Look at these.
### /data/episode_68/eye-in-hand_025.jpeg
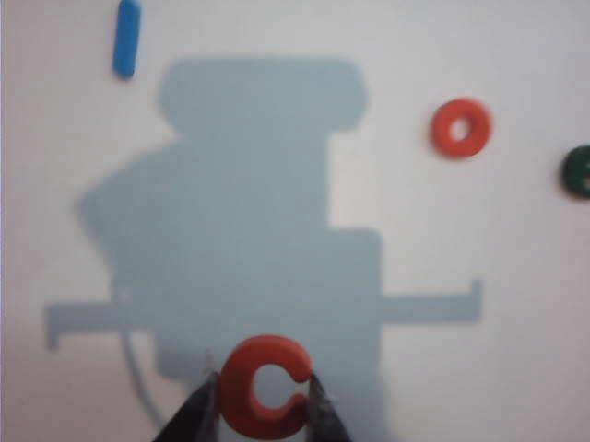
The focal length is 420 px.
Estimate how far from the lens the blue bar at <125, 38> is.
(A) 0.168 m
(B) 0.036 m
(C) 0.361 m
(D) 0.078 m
A
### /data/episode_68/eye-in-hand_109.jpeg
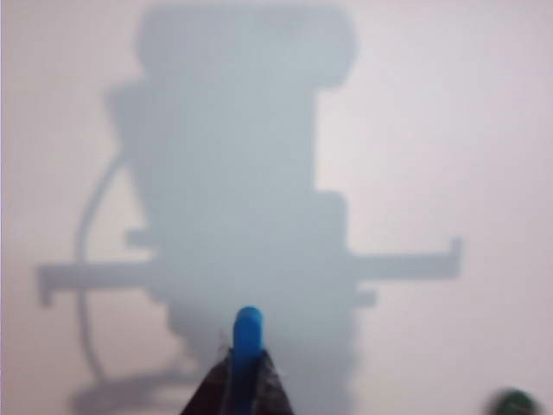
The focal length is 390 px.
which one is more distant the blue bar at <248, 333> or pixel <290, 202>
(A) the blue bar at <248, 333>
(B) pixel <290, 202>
B
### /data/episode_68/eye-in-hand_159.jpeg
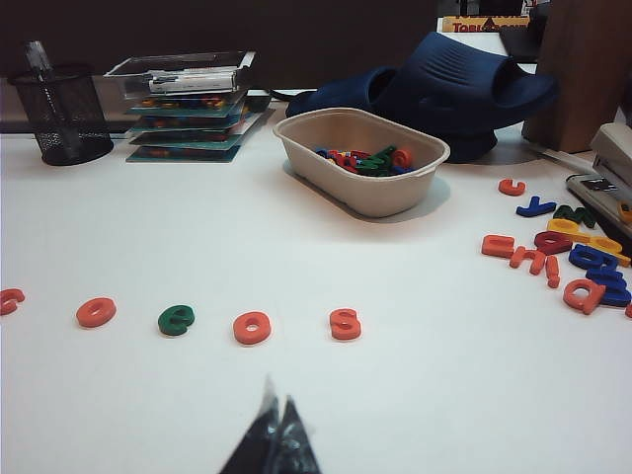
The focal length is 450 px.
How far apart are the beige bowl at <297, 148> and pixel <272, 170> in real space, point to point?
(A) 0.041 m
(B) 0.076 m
B
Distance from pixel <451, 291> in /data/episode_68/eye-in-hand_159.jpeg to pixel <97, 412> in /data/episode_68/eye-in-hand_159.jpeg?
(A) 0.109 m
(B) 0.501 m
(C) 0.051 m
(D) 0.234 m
D
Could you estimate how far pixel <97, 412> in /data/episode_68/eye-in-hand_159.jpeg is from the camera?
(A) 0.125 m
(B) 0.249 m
B
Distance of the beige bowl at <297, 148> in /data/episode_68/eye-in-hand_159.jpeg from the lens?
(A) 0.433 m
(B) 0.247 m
A
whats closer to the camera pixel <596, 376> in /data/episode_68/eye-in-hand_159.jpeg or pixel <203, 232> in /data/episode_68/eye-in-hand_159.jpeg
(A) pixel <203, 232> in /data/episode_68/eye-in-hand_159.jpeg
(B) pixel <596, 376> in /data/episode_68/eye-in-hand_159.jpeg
B
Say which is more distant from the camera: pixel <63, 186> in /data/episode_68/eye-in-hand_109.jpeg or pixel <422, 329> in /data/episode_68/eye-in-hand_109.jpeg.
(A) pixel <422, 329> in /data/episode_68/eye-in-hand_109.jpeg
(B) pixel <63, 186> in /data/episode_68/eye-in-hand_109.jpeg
A
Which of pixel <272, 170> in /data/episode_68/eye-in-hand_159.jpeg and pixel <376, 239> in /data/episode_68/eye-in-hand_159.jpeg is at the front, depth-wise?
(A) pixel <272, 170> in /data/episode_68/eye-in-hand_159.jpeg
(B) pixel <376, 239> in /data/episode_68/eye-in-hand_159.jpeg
B
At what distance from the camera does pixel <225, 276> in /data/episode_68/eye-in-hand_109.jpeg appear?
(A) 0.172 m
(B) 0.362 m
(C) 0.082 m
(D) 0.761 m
A
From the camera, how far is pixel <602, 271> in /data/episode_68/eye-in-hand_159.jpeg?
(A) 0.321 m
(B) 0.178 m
A
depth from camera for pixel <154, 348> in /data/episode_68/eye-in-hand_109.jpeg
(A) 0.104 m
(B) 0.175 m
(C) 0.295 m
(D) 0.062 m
B
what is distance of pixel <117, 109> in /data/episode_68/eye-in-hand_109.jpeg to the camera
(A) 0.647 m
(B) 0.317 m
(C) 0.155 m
C
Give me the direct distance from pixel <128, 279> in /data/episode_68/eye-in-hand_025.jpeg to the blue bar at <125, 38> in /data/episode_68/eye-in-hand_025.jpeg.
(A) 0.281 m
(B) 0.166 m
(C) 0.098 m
C
